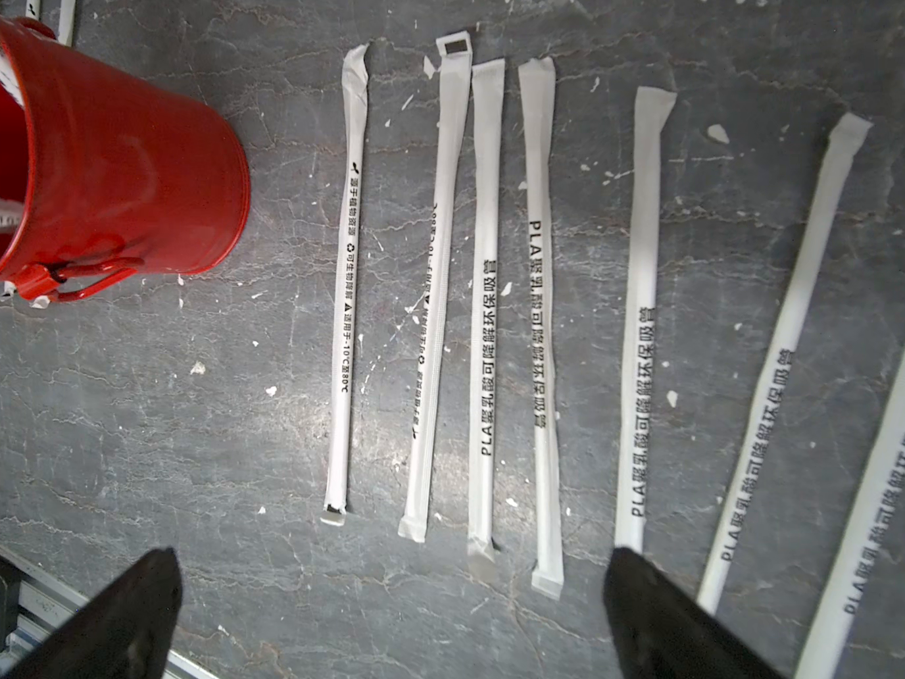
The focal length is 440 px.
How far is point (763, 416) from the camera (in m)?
0.185
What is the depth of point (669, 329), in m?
0.194
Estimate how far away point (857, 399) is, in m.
0.178
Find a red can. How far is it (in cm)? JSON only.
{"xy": [121, 162], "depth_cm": 17.0}
